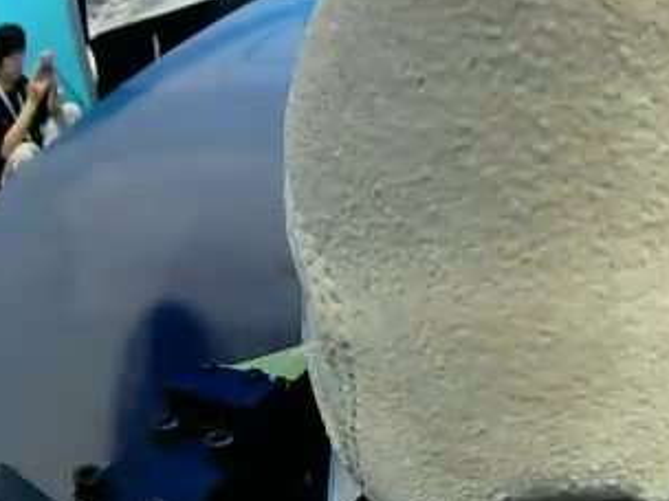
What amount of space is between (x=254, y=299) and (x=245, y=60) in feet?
1.15

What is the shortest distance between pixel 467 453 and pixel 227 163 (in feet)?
0.79

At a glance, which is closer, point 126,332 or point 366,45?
point 366,45

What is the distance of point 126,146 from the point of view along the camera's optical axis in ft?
1.10

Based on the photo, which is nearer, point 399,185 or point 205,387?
point 399,185

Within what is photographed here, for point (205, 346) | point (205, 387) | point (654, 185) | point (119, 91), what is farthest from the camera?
point (119, 91)

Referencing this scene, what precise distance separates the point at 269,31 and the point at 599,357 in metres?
0.58

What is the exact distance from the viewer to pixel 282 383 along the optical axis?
9.1 cm

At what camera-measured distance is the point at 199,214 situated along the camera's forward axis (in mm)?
235

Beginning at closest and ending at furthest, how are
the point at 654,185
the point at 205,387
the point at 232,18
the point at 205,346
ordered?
the point at 654,185, the point at 205,387, the point at 205,346, the point at 232,18

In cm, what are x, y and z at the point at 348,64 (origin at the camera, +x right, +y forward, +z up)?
(0.1, 5.5, 2.3)

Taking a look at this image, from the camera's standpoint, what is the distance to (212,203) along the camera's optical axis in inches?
9.48

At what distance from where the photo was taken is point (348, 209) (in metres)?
0.06

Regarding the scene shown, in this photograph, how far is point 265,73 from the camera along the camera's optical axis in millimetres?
400

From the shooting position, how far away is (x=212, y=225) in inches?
8.86

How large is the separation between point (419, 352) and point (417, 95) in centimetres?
3.2

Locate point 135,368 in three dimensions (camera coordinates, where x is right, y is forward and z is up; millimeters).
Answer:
(-80, 164, -46)

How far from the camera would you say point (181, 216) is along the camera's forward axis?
0.779ft

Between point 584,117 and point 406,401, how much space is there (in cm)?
4.3

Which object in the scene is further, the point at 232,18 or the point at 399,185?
the point at 232,18

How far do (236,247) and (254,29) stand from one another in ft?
1.55

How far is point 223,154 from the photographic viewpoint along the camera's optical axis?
284mm

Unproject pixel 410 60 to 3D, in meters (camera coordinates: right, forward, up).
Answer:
(0.008, 0.050, 0.022)
